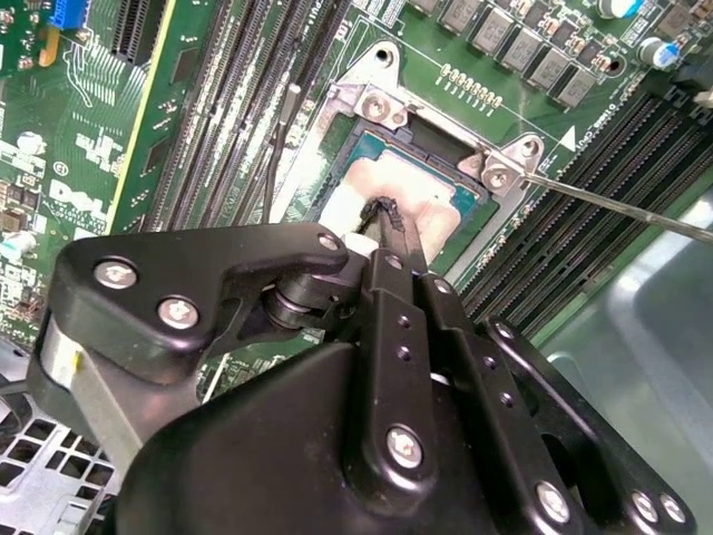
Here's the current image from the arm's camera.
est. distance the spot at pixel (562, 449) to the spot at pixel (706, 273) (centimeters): 9.3
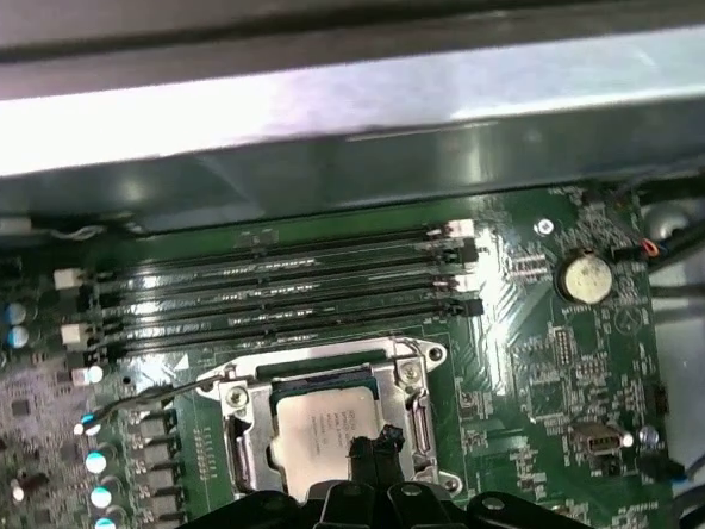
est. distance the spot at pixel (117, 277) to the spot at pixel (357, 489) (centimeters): 13.1
